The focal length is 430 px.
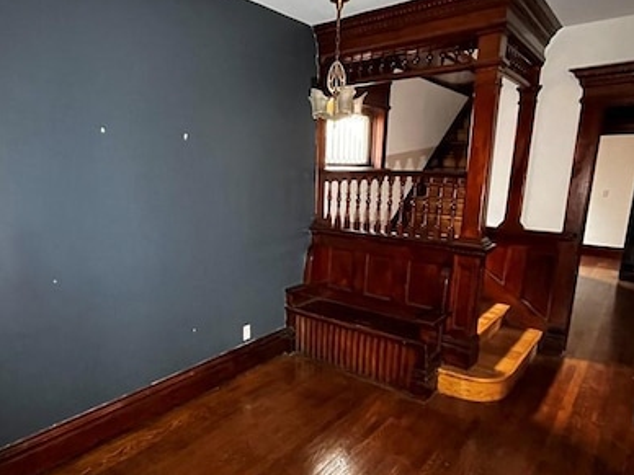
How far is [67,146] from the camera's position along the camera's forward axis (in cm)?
194

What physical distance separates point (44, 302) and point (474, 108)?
9.19 feet

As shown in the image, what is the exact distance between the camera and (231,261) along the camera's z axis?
298 cm

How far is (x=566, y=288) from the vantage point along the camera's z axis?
12.7 feet

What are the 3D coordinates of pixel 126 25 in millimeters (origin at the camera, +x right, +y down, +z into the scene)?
(-1008, -1113, 2159)

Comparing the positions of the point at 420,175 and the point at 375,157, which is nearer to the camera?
the point at 420,175

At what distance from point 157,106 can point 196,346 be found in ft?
5.07

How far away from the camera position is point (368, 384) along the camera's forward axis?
313 centimetres

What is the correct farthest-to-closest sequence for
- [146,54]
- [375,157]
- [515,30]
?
[375,157]
[515,30]
[146,54]

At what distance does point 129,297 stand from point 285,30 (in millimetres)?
2246

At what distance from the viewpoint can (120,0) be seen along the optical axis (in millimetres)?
2122

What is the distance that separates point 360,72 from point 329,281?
173 cm

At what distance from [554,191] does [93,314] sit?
145 inches

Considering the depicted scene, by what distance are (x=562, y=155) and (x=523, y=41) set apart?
1125 mm

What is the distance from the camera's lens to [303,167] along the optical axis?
3.59 m

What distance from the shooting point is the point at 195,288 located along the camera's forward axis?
2715 mm

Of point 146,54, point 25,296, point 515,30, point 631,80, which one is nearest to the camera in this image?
point 25,296

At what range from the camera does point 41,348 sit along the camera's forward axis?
6.26 ft

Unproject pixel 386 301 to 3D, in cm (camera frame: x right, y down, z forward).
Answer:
(52, 51, 347)

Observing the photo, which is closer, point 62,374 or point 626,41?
point 62,374

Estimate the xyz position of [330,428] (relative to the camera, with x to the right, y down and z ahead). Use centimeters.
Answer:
(7, 115, 255)

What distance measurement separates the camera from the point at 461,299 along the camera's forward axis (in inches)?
121

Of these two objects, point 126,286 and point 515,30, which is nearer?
point 126,286
